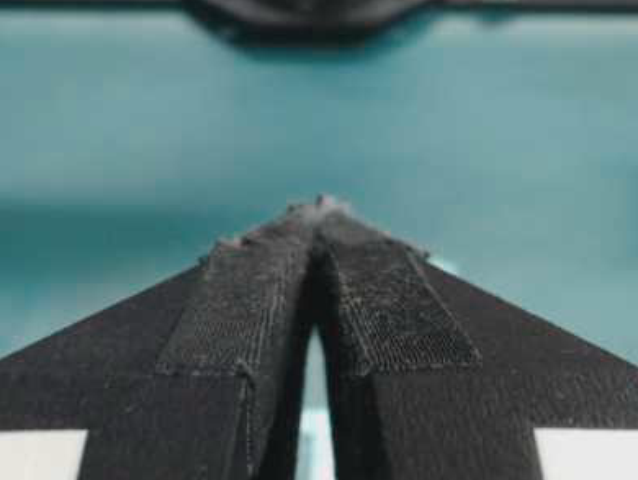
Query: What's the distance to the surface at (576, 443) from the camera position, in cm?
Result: 6.4 centimetres
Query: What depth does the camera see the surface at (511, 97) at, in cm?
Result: 62.3 centimetres
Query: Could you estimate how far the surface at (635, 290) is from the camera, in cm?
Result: 50.0 centimetres
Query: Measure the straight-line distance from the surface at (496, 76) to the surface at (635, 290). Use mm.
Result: 193 millimetres
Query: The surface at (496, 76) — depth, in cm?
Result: 64.1 centimetres
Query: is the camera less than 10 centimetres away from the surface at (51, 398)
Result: yes
